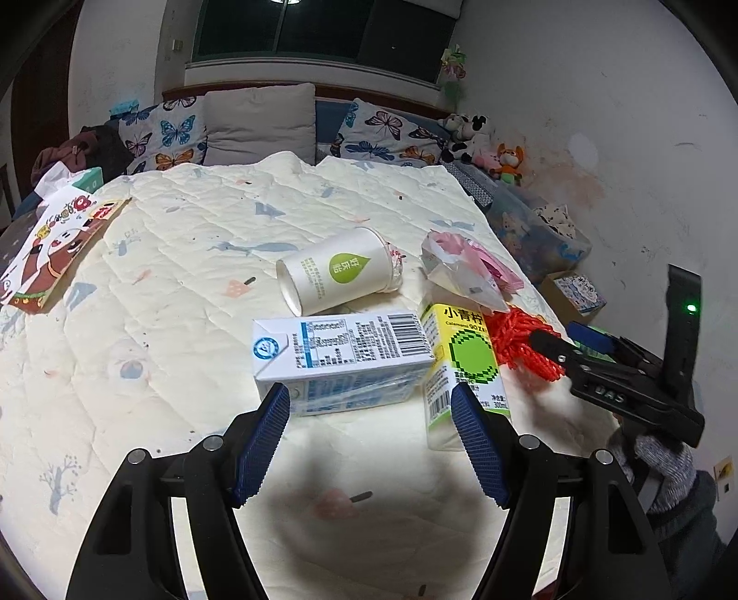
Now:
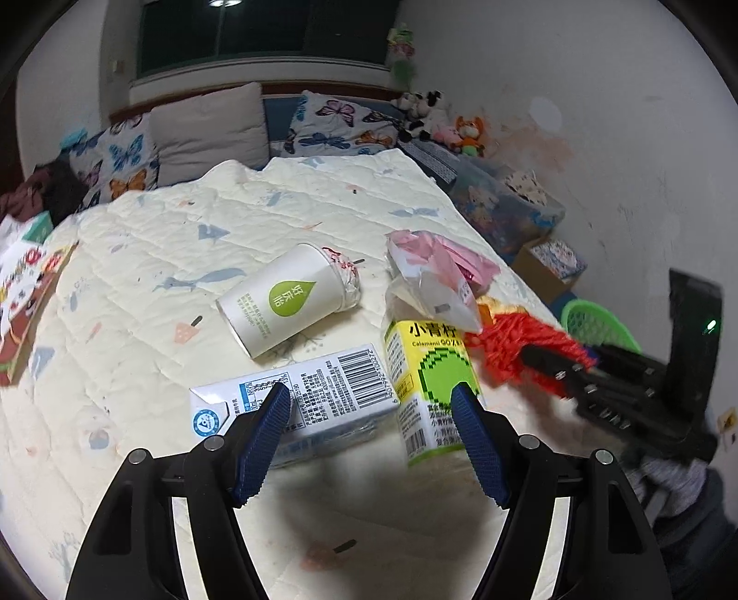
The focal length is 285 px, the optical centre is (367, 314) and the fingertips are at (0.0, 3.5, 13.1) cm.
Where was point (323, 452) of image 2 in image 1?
[358, 401]
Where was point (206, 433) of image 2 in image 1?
[264, 357]
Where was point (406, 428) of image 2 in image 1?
[432, 393]
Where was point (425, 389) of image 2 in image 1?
[453, 359]
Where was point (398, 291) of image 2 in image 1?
[437, 278]
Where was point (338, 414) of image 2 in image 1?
[385, 357]
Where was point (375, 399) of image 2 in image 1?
[416, 352]
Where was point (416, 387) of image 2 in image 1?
[446, 357]
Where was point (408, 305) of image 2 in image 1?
[445, 290]
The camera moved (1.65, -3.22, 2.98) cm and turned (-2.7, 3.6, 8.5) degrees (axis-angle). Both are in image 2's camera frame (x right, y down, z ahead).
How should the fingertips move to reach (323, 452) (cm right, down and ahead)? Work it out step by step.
In image 1: (358, 401)
Lens distortion: too large to triangulate
Estimated depth ≈ 16.1 cm
Right of the camera ≈ -2.8 cm
Down from the camera ≈ 8.6 cm
Offset = (right, down, depth) − fingertips = (-2.8, 8.6, 16.1) − (0.0, 3.5, 13.1) = (-2.8, 5.1, 3.0) cm
Between the fingers? no
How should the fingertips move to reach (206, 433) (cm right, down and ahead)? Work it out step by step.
In image 1: (264, 357)
Lens distortion: too large to triangulate
Estimated depth ≈ 11.1 cm
Right of the camera ≈ -7.7 cm
Down from the camera ≈ 5.7 cm
Offset = (right, down, depth) − fingertips = (-7.7, 5.7, 11.1) − (0.0, 3.5, 13.1) = (-7.7, 2.2, -2.0) cm
Between the fingers? no
